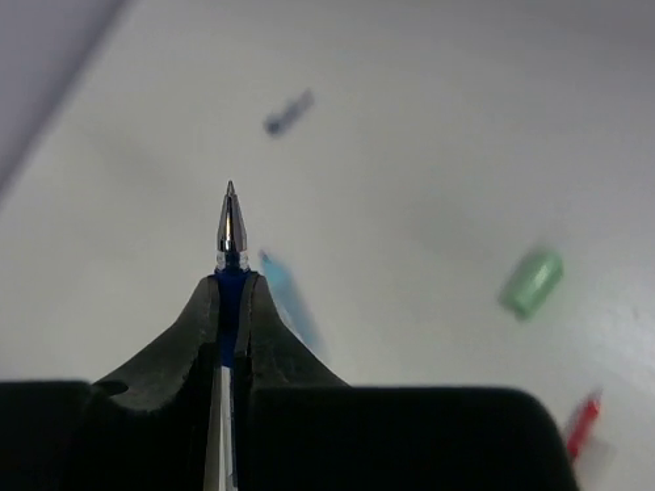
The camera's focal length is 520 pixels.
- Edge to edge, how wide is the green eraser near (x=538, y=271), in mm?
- Looks like 25 mm.
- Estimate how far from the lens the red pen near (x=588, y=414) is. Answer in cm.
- 29.4 cm from the camera.
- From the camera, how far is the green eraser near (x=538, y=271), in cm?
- Roughly 31.1 cm from the viewpoint.
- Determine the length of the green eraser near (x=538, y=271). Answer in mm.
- It comes to about 44 mm.
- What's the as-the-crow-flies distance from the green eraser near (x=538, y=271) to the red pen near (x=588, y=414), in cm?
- Roughly 8.5 cm.
